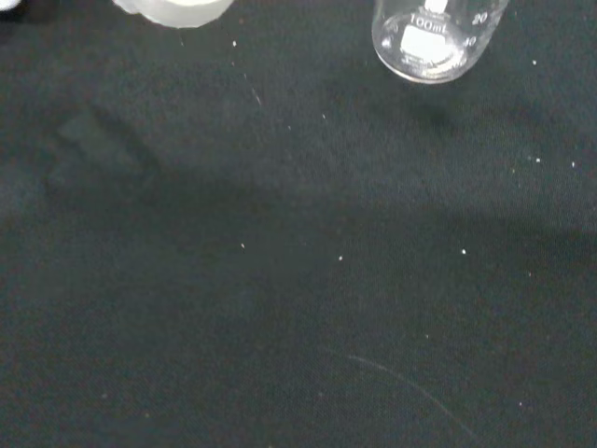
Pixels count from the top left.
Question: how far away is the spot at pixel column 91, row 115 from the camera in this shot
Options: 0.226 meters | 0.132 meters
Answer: 0.226 meters

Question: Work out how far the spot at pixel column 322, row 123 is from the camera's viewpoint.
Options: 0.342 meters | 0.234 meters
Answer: 0.234 meters

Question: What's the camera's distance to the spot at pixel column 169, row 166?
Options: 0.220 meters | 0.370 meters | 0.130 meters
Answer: 0.220 meters

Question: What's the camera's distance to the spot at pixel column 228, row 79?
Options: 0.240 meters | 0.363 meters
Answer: 0.240 meters

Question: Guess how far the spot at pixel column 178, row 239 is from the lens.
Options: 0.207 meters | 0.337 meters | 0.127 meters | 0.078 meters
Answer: 0.207 meters

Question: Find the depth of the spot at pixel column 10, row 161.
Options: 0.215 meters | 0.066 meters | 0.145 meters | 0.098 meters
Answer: 0.215 meters

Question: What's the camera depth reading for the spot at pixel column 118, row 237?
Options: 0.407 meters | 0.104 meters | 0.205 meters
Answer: 0.205 meters

